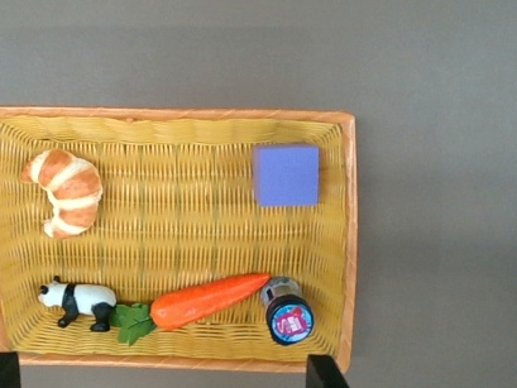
[request] If this photo were cropped to just its right half, would most of the toy panda survive the crop?
a. no
b. yes
[reply] a. no
[request] If the croissant had been mistakenly moved to exactly where the purple block at (286, 168) is, which way would it need to go back in the image, right or left?
a. left
b. right
[reply] a. left
[request] Seen from the camera, does reaching the toy panda from its right put the hand between the purple block at (286, 168) and the toy panda?
a. no
b. yes
[reply] b. yes
[request] Which of the croissant or the toy panda has the larger y coordinate if y increases downward in the image?
a. the toy panda
b. the croissant
[reply] a. the toy panda
[request] Suppose the croissant and a cup placed at the exact middle of the image trade positions. Which way does the cup travel, right or left?
a. left
b. right
[reply] a. left
[request] If a horizontal line swept down the image from its top edge, which would it touch first, the croissant or the toy panda?
a. the croissant
b. the toy panda
[reply] a. the croissant
